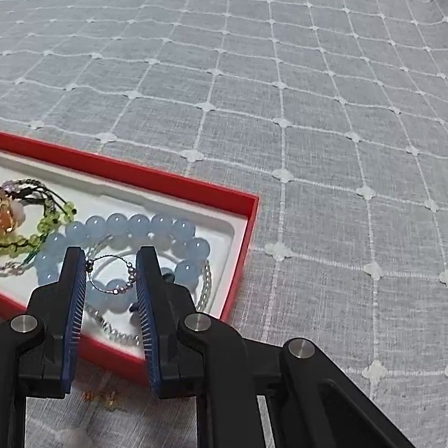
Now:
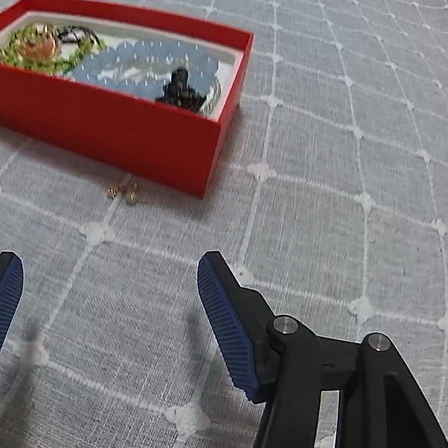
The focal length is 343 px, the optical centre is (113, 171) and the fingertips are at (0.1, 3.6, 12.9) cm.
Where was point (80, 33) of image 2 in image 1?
[46, 195]
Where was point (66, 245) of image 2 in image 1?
out of view
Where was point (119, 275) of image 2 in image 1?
out of view
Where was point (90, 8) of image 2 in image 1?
[58, 154]
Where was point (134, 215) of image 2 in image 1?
[113, 421]
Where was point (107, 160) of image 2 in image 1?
[82, 359]
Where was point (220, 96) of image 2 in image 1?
[212, 287]
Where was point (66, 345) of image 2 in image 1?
out of view
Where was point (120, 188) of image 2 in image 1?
[97, 392]
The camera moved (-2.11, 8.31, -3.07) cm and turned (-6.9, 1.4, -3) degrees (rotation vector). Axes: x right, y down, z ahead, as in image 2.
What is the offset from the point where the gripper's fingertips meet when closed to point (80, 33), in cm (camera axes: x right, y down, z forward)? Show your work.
In image 1: (46, 195)
Lens distortion: small
With the camera's turn undone = (46, 195) rotated by (6.9, -1.4, 3) degrees = (37, 150)
Parallax in y = 150 - 33 = 117 px
Pixels from centre = 150 - 171 = -21 px
Depth = (focal length × move down - pixels from centre × move ahead) / parallax = (343 × 8.31 - (-21) × (-3.07)) / 117 = (2850.33 - 64.47) / 117 = 2785.86 / 117 = 23.8 cm
Right of the camera ≈ -2.4 cm
Down from the camera ≈ -10.2 cm
From the fingertips = (right, down, depth) - fingertips = (-2.4, -10.2, 23.8) - (0.1, 3.6, 12.9) = (-2.5, -13.8, 10.9) cm
Would closing now pinch that exact spot? no
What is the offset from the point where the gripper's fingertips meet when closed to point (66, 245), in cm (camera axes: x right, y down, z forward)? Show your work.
In image 1: out of view, so can't triangulate
Depth by eye ≈ 16.9 cm
Right of the camera = (x - centre x) × depth / focal length = (66 - 113) × 16.9 / 343 = -2.3 cm
Down from the camera = (y - centre y) × depth / focal length = (245 - 171) × 16.9 / 343 = 3.6 cm
From the fingertips = (right, down, depth) - fingertips = (-2.3, 3.6, 16.9) - (0.1, 3.6, 12.9) = (-2.4, 0.0, 4.0) cm
Would closing now pinch that exact spot? no
